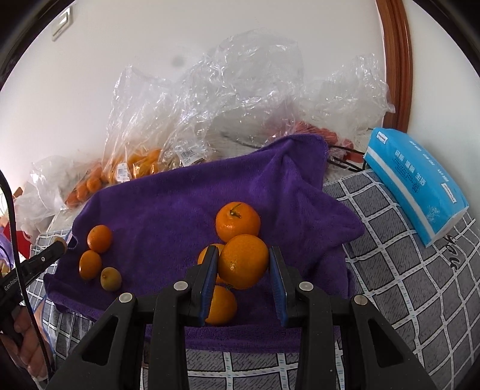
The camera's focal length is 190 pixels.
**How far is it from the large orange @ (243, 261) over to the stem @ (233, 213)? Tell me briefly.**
roughly 6.6 centimeters

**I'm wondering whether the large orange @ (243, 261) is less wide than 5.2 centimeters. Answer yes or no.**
yes

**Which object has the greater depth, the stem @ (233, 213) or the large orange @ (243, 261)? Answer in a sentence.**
The stem is further.

